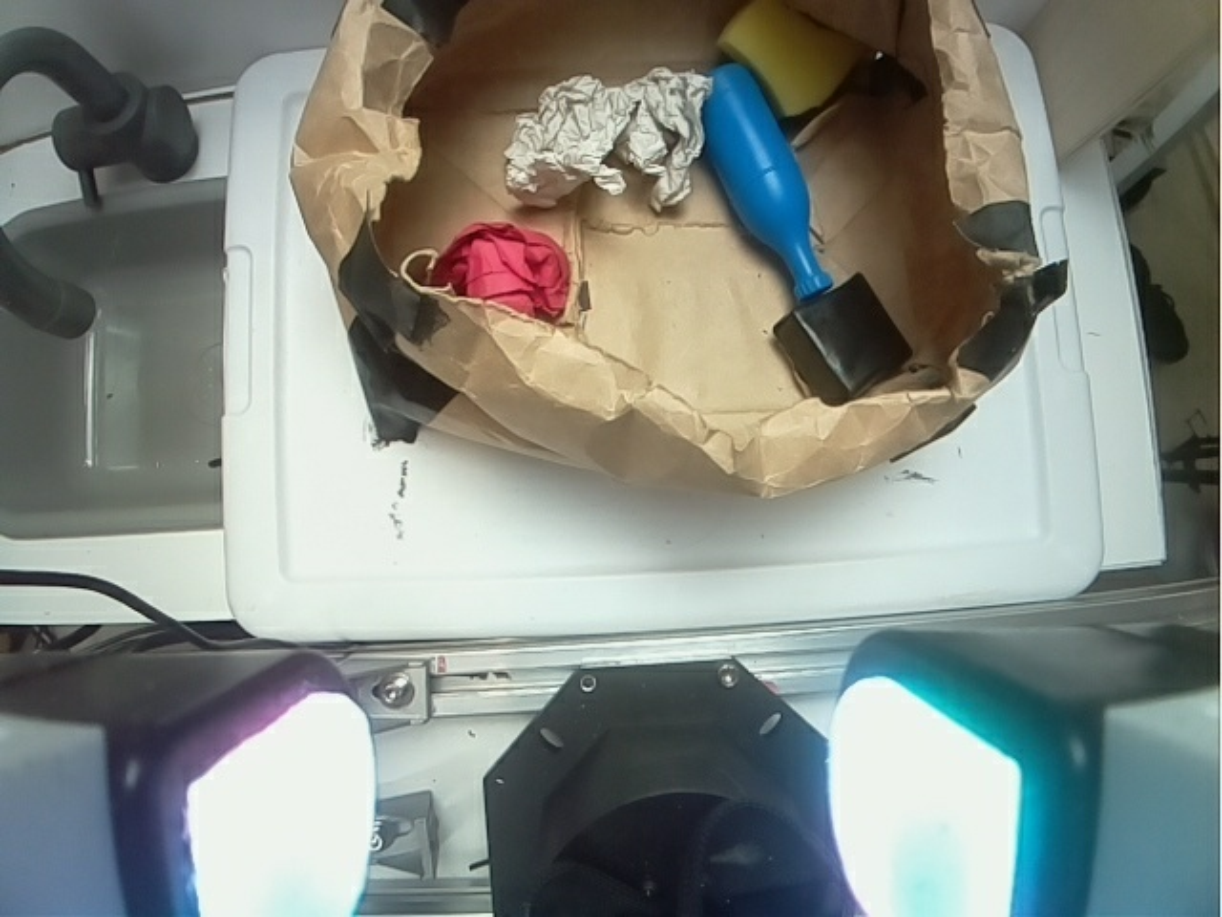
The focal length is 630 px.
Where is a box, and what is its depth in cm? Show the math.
Location: (842, 337)
Edge pixels: (796, 371), (886, 313)
Span in pixels = √((886 - 796)² + (371 - 313)²) = 107 px
Physical span ≈ 4.7 cm
Distance = focal length × physical span / span in pixels = 630 × 4.7 / 107 = 27.7 cm
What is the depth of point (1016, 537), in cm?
28.4
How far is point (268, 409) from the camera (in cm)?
29.5
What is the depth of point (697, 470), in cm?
18.8
